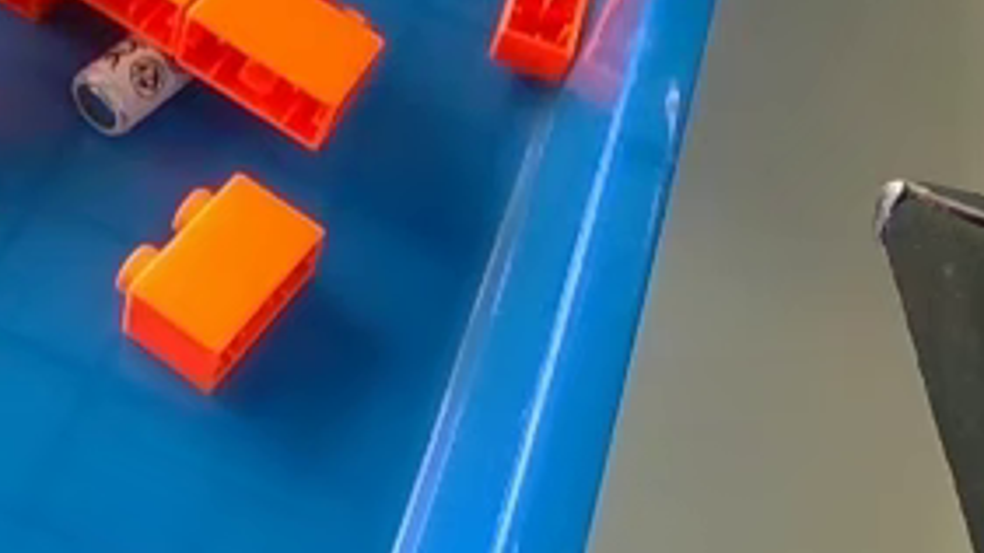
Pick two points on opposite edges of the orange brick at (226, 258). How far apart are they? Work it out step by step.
True size ≈ 3.1 cm
Edge pixels: (151, 349), (279, 196)
Size in the image = sqrt((279 - 151)^2 + (349 - 196)^2) = 199 px
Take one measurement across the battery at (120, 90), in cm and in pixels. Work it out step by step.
True size ≈ 1.7 cm
Edge pixels: (90, 120), (160, 51)
Size in the image = sqrt((160 - 90)^2 + (120 - 51)^2) = 98 px
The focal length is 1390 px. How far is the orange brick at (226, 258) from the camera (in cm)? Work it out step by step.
Depth = focal length * true size / size in the image = 1390 * 3.1 / 199 = 21.7 cm
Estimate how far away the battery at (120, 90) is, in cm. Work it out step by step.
Depth = focal length * true size / size in the image = 1390 * 1.7 / 98 = 24.1 cm
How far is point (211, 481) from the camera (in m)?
0.210
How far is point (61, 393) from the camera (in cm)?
21.3
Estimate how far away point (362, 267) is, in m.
0.236
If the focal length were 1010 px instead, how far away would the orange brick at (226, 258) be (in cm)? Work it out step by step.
Depth = focal length * true size / size in the image = 1010 * 3.1 / 199 = 15.7 cm
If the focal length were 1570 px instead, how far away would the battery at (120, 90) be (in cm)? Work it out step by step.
Depth = focal length * true size / size in the image = 1570 * 1.7 / 98 = 27.2 cm
